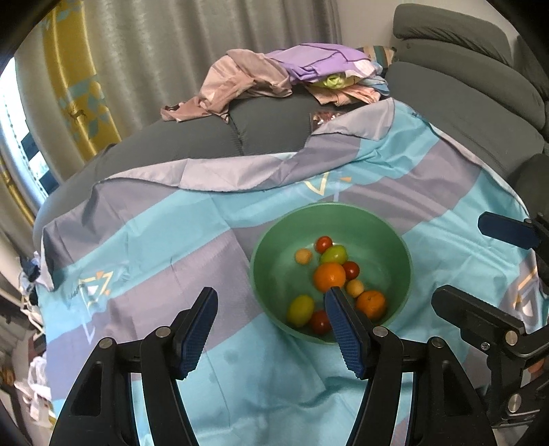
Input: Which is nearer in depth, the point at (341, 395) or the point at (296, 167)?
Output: Closer: the point at (341, 395)
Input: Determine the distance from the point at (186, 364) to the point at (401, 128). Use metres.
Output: Somewhere around 0.707 m.
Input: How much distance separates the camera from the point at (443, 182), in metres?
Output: It's 0.421 m away.
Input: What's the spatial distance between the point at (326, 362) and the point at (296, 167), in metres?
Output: Roughly 0.401 m in a straight line.
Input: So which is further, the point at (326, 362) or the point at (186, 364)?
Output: Farther: the point at (326, 362)
